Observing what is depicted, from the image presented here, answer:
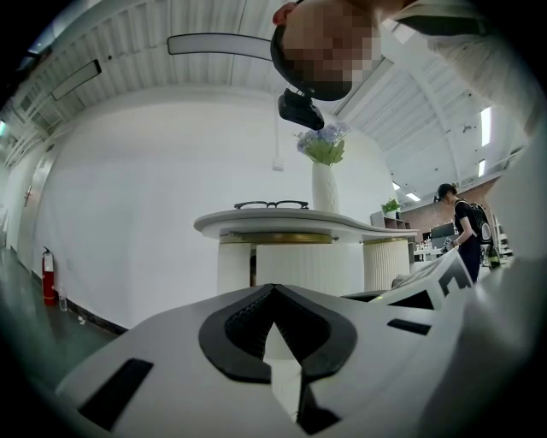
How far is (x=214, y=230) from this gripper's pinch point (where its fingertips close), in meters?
0.226

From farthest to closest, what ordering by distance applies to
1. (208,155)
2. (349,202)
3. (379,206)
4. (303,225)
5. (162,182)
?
(379,206)
(349,202)
(208,155)
(162,182)
(303,225)

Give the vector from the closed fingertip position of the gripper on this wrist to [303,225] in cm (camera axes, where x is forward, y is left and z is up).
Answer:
(12.8, -5.0, 4.2)

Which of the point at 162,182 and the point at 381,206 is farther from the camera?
the point at 381,206

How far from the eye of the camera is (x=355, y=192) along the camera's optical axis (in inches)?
46.53

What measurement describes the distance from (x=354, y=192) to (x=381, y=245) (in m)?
0.767

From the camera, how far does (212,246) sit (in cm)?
70.6

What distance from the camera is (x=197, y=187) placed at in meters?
0.759

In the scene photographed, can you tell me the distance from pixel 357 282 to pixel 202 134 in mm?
1793

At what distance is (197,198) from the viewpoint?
744 mm

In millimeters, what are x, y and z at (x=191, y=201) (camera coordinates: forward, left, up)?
(727, 516, 114)

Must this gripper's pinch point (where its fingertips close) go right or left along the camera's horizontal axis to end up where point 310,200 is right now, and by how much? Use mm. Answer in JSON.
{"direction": "right", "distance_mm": 287}

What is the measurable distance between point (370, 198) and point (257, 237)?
1522 millimetres

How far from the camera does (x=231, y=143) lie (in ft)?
2.976

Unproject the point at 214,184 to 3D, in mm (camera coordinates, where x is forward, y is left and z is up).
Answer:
(796, 391, 234)

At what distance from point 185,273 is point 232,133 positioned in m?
1.079

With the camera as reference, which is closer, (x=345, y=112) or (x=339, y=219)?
(x=339, y=219)

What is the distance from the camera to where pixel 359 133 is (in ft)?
5.390

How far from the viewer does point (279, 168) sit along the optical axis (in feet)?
3.178

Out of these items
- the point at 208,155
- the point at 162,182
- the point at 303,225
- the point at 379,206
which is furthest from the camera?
the point at 379,206

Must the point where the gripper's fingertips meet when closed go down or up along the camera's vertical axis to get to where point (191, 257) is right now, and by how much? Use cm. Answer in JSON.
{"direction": "down", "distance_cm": 16.3}

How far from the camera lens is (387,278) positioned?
53.5cm

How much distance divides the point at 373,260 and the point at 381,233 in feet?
1.013

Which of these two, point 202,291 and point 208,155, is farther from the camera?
point 208,155

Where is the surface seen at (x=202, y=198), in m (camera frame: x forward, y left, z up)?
(0.754, 0.444, 0.132)

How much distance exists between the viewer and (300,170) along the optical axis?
102.7 cm

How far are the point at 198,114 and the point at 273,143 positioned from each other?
761 mm
